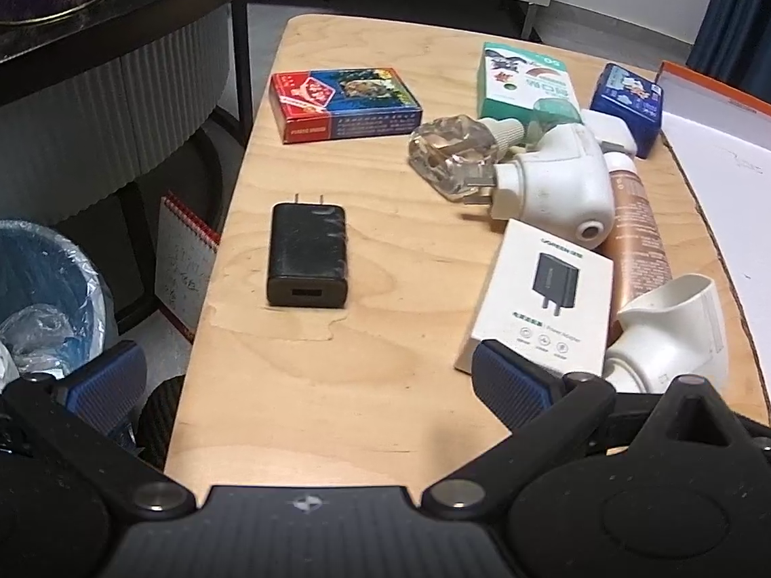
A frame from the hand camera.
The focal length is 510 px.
Give the depth of the red-and-blue card box relative to the camera.

I'd estimate 31.1 centimeters.

Give the depth of the black charger relative to the camera.

I'd estimate 21.8 centimeters.

Planning a pinch grasp: is the black charger narrower than the 1 centimeter finger gap?

No

What's the end-to-end length of the black charger?

Roughly 4.9 centimeters.

